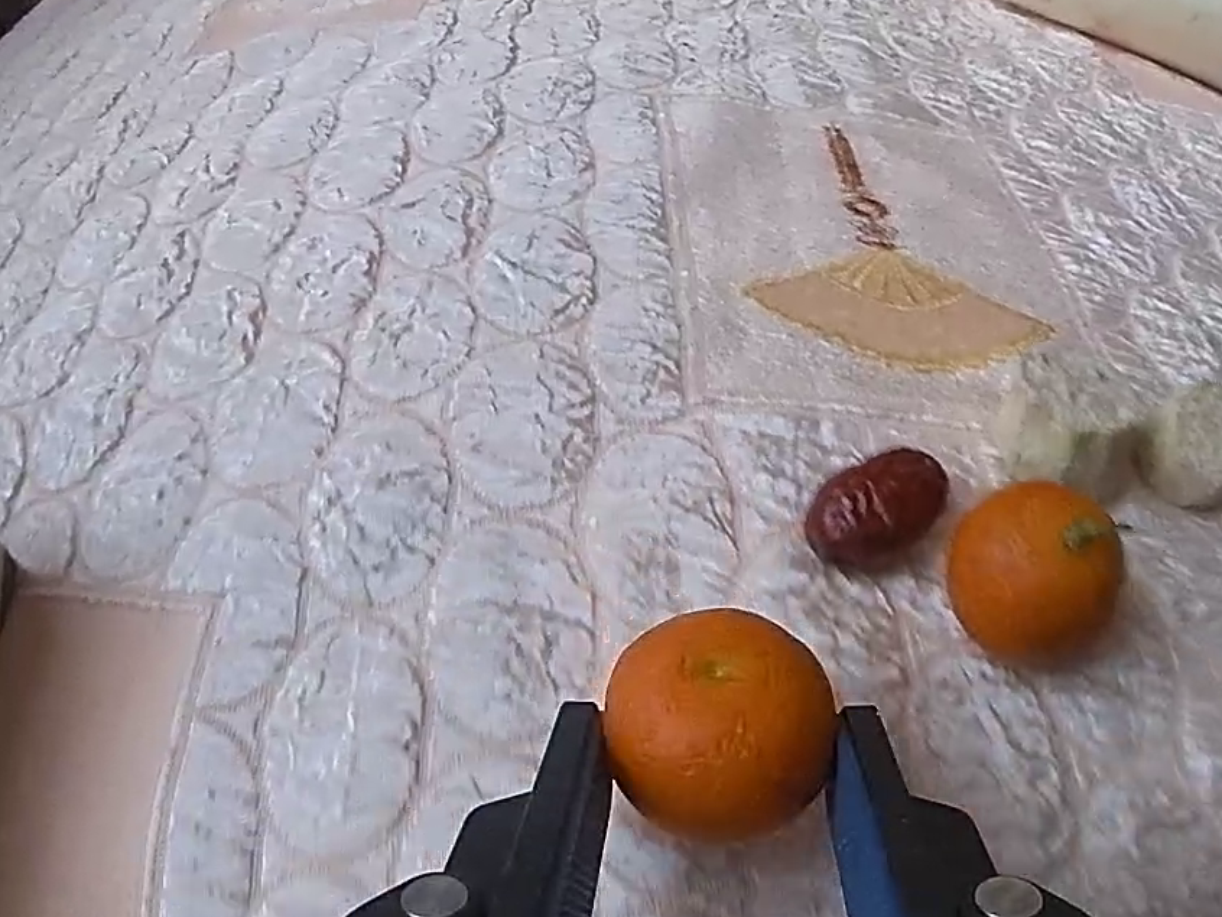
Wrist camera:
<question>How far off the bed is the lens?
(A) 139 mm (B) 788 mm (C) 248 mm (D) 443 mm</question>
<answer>(A)</answer>
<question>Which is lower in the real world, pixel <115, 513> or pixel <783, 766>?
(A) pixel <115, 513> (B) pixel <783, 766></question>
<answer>(A)</answer>
